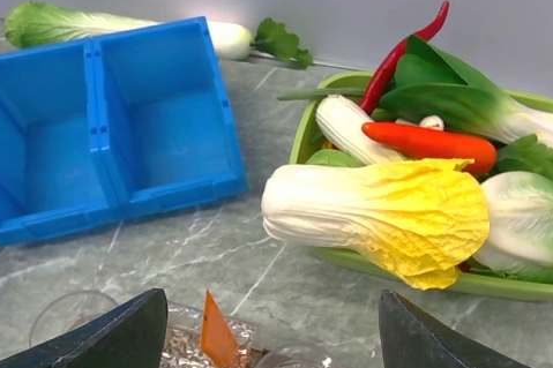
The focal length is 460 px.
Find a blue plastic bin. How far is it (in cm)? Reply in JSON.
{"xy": [170, 151], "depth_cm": 63.5}
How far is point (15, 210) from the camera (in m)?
0.560
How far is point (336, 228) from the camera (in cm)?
41.6
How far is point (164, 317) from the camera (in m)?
0.148
